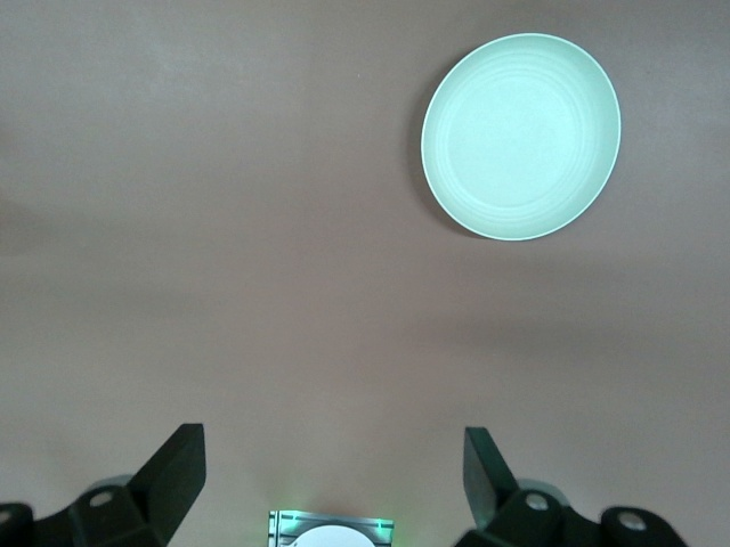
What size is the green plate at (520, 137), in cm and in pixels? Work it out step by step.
Physical size ≈ 22.9 cm
Opposite edges: (520, 34), (520, 239)
Apparent size = 239 - 34 = 205 px
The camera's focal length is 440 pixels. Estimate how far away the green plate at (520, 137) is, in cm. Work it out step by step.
Distance = focal length · physical size / apparent size = 440 · 22.9 / 205 = 49.2 cm
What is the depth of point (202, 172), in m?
0.537
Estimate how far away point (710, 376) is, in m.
0.613
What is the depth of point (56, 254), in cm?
56.8
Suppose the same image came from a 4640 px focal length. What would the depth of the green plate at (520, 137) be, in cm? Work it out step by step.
Distance = focal length · physical size / apparent size = 4640 · 22.9 / 205 = 518.3 cm
